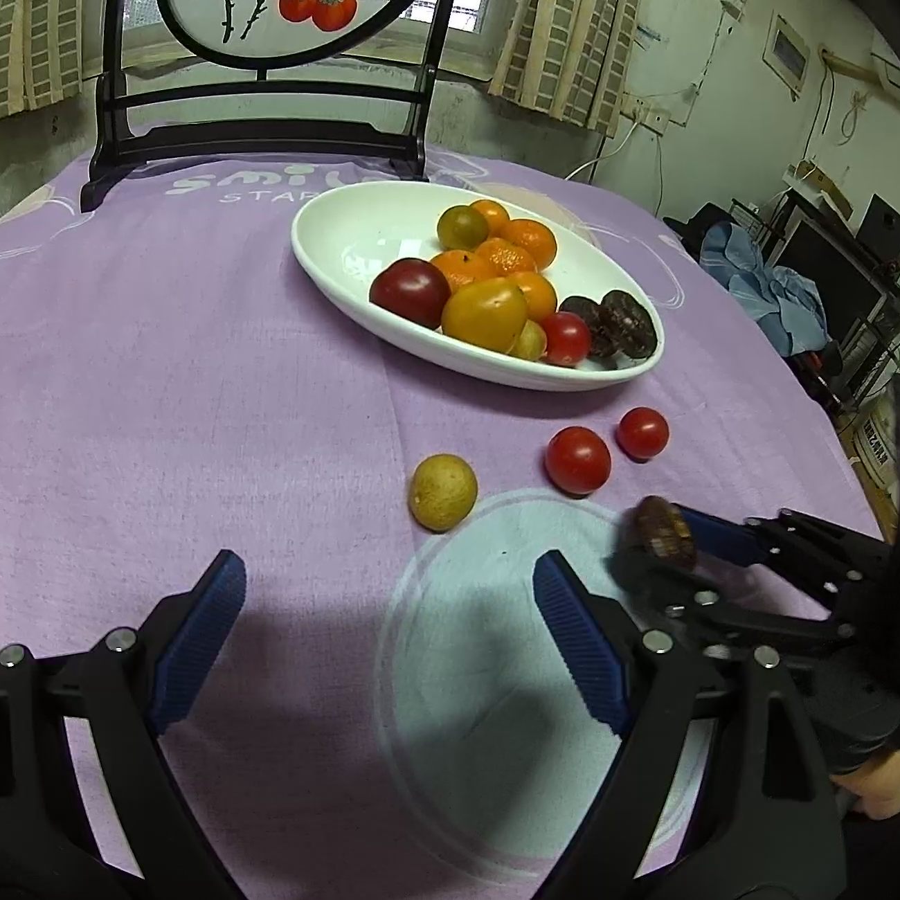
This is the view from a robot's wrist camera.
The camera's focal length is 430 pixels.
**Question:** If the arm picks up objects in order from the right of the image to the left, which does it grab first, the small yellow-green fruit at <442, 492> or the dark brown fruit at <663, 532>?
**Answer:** The dark brown fruit.

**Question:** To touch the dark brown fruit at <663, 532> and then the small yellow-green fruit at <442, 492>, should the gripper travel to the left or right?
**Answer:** Left.

